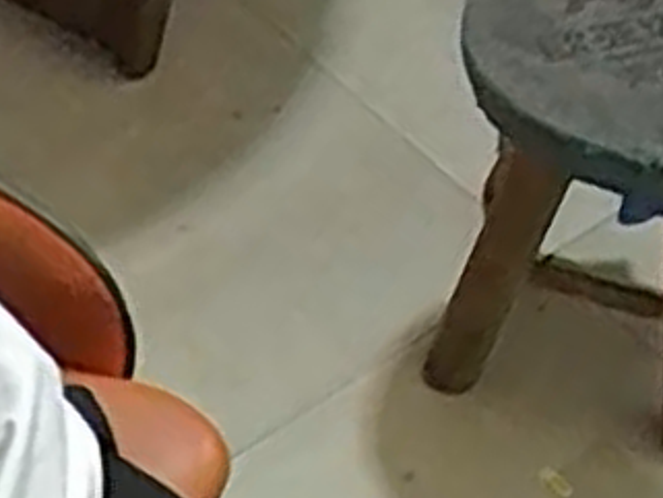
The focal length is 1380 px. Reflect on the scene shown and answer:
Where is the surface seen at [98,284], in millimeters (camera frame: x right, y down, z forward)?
(-95, 15, 592)

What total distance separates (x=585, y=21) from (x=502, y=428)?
0.323 metres

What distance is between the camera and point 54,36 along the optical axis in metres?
1.361

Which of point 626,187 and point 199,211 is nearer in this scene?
point 626,187

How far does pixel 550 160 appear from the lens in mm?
910

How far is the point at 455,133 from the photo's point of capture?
1.284 metres

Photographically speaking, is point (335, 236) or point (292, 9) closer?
point (335, 236)

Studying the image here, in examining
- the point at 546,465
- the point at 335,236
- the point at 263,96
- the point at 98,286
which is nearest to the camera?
the point at 98,286

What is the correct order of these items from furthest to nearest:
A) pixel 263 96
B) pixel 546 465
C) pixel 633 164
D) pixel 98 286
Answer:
pixel 263 96 > pixel 546 465 > pixel 633 164 > pixel 98 286

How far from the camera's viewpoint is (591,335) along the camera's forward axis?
108.3 centimetres

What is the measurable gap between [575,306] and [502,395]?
0.092m

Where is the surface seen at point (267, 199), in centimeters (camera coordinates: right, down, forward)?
(-5.6, -4.4, 128.0)

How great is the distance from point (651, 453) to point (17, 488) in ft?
2.511

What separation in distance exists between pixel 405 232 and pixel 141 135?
0.947 feet

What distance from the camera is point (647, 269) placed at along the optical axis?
1.119 meters

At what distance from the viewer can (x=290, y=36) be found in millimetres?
1423

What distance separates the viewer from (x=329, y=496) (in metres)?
1.039

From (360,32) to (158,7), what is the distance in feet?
0.693

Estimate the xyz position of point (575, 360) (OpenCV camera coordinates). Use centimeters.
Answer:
(19.5, 8.9, 109.5)

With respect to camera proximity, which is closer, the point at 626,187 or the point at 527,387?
the point at 626,187

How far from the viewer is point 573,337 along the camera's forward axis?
109.2 centimetres

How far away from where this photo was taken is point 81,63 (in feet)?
4.484

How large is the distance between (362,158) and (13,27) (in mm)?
353
